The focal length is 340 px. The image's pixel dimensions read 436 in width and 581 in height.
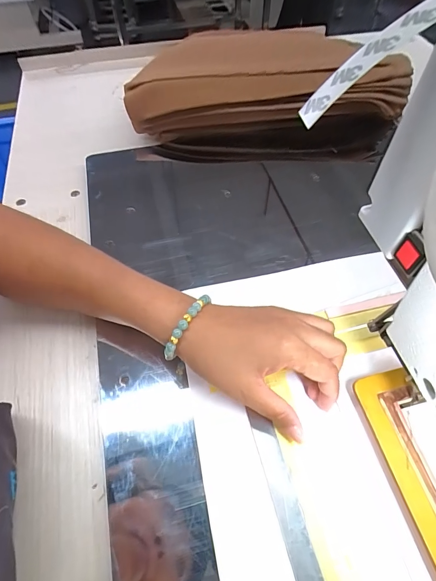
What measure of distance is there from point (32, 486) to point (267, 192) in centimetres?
38.1

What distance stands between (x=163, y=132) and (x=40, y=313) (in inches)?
12.17

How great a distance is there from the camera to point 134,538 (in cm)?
43.7

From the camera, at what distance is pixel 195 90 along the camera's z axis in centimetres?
47.2

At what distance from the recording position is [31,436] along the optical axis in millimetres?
288

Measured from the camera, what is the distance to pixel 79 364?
31.6 cm

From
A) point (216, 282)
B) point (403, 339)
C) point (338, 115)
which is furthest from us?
point (338, 115)

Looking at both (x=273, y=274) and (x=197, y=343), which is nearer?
(x=197, y=343)

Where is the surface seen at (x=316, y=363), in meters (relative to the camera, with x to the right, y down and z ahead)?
(0.073, 0.053, 0.247)

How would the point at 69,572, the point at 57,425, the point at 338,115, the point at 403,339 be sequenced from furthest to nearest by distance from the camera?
the point at 338,115
the point at 57,425
the point at 69,572
the point at 403,339

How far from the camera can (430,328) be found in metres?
0.192

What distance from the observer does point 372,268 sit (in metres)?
0.391

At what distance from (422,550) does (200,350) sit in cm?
20.0

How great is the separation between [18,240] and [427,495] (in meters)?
0.372

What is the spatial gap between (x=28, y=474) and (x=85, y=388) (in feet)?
0.251

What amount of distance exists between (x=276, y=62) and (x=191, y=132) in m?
0.298

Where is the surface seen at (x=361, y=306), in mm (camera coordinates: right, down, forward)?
(139, 15, 327)

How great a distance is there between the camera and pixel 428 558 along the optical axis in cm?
22.1

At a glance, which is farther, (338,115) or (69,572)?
(338,115)

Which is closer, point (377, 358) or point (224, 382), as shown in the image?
point (224, 382)

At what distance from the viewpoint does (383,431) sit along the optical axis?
0.258 meters

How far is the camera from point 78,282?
10.79 inches

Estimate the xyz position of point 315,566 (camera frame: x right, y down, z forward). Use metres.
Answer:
(0.066, 0.186, 0.227)
